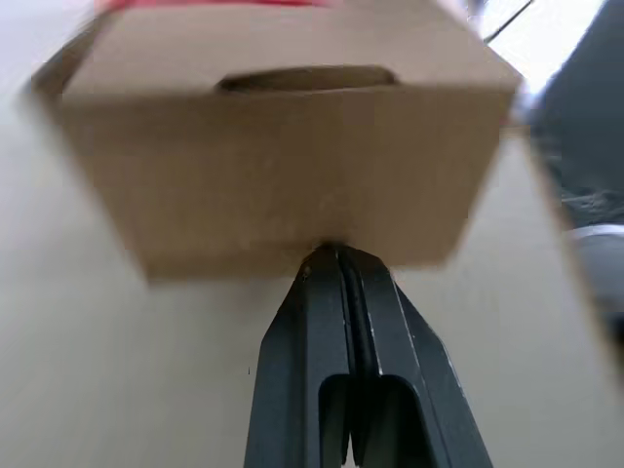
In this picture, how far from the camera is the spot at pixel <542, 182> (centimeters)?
19.7 centimeters from the camera.
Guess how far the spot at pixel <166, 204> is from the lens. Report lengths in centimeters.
Looks like 8.1 centimeters.
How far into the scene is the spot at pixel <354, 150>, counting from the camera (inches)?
It's about 3.0 inches away.
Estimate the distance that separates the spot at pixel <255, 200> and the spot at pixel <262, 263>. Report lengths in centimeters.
It comes to 2.2 centimeters.
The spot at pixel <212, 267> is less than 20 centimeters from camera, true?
Yes.
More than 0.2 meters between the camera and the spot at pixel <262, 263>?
No.
